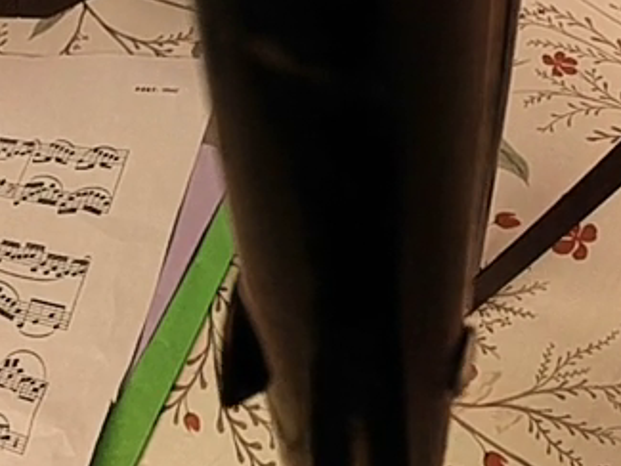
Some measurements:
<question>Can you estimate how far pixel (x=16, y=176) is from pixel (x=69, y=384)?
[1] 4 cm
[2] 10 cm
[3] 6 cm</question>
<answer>2</answer>
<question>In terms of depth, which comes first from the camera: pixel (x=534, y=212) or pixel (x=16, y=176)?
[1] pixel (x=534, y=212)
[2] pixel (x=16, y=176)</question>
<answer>1</answer>
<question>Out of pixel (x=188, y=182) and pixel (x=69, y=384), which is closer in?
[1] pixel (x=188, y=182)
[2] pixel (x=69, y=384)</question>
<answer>2</answer>
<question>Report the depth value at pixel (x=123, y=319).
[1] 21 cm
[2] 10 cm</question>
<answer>1</answer>
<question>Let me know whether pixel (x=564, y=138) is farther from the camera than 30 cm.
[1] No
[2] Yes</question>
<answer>1</answer>
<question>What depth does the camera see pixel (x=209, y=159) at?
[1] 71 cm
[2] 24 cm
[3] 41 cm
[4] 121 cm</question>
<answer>2</answer>
